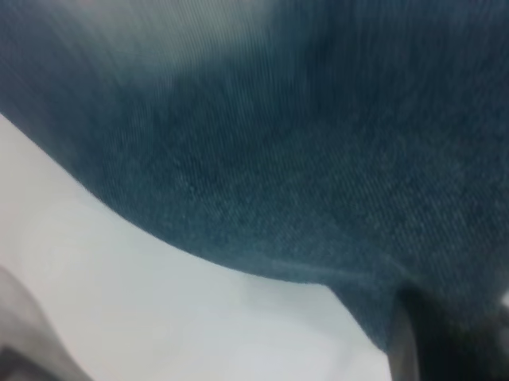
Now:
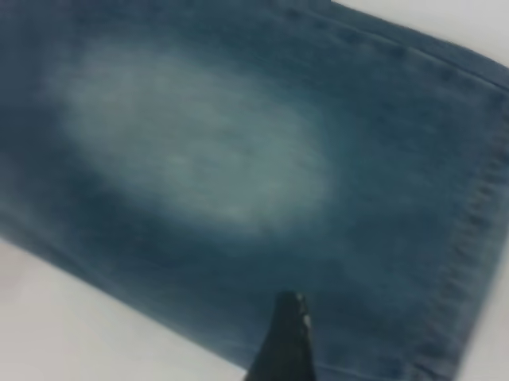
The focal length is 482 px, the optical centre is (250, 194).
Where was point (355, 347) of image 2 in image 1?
out of view
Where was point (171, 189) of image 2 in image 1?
out of view
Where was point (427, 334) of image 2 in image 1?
out of view
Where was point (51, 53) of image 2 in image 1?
out of view
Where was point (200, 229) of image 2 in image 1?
out of view
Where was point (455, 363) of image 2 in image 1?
out of view
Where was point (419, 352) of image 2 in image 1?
out of view
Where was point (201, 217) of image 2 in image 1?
out of view
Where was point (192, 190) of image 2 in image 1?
out of view
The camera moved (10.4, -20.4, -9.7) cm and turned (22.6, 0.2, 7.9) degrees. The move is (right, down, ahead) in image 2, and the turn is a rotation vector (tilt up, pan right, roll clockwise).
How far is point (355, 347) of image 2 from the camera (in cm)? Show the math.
In image 1: out of view, so can't triangulate
Estimated depth ~ 27.0 cm
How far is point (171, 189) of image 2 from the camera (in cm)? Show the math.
In image 1: out of view, so can't triangulate
Estimated depth ~ 29.9 cm
